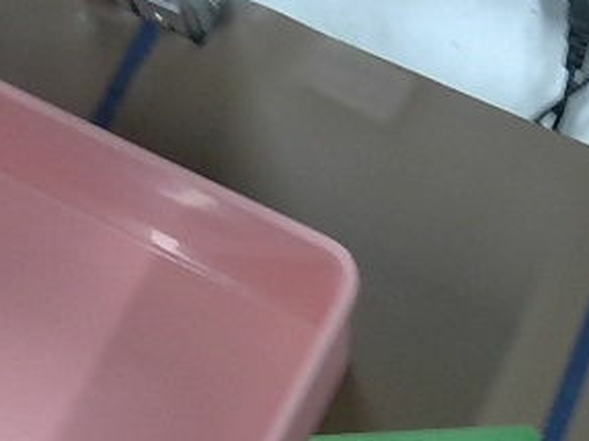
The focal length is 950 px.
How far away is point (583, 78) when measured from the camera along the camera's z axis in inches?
17.55

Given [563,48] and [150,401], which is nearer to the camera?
[150,401]

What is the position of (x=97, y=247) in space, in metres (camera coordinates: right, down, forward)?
(-0.084, 0.012, 0.430)

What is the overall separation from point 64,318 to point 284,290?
4.07 inches

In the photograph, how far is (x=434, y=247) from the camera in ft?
1.339

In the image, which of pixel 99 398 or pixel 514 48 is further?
pixel 514 48

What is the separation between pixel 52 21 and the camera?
0.478 m

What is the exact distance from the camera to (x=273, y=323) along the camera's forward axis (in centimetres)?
40.5

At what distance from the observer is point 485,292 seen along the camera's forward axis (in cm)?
39.7

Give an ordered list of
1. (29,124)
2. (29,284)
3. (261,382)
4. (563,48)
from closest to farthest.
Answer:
(29,124) → (261,382) → (29,284) → (563,48)

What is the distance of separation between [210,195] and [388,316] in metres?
0.122

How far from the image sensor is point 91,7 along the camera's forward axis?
0.478 m

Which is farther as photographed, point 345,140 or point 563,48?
point 563,48

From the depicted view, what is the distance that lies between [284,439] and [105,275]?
13.1 centimetres

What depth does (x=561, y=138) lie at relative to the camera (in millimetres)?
417

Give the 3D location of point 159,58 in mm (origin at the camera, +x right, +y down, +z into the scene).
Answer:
(-62, -75, 461)

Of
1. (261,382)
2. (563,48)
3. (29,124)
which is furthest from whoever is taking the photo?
(563,48)

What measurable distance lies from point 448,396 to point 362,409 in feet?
0.117

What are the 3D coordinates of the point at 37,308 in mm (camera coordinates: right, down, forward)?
(-108, 38, 424)

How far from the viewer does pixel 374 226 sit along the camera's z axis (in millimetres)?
416

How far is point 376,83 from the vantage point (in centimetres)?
44.1

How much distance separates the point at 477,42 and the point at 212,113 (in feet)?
0.446

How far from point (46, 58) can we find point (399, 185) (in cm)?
17.8
